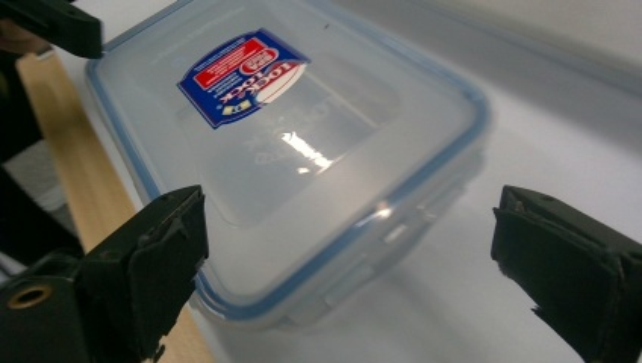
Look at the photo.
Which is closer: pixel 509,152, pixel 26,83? Checking pixel 509,152 against pixel 26,83, the one with less depth is pixel 509,152.
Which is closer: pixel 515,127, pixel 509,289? Checking pixel 515,127 against pixel 509,289, the one with less depth is pixel 509,289.
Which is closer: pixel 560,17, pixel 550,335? Checking pixel 560,17 against pixel 550,335, the one with less depth is pixel 550,335.
